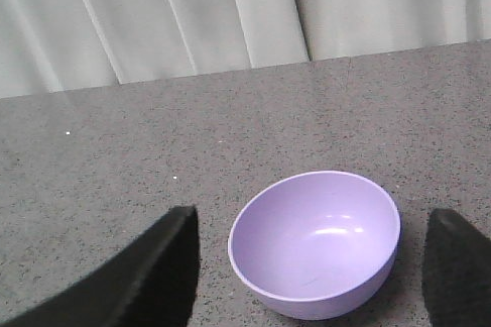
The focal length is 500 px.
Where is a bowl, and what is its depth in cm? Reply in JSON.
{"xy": [312, 241], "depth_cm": 43.0}
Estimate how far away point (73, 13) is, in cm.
78.5
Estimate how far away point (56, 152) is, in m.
0.686
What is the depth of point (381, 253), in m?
0.392
